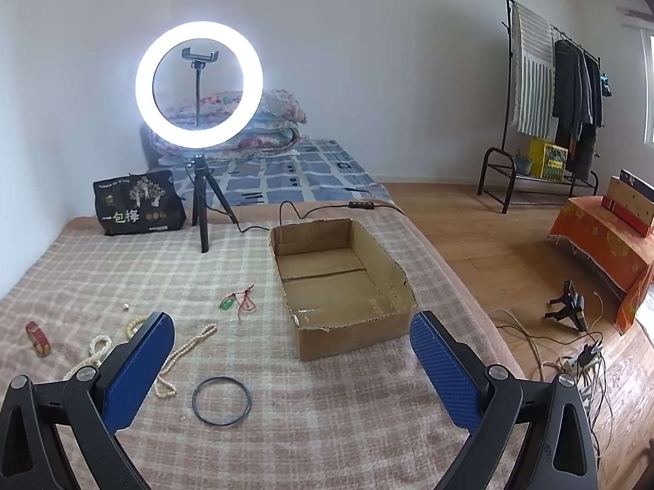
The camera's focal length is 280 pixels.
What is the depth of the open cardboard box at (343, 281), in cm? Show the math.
Physical size ≈ 18.6 cm
Endpoints: (284, 295), (402, 268)
Size in pixels = √((402 - 284)² + (295 - 268)²) = 121 px
Depth = focal length × physical size / size in pixels = 280 × 18.6 / 121 = 43.0 cm
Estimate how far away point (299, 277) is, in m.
0.47
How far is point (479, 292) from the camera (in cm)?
85.8
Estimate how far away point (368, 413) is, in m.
0.26
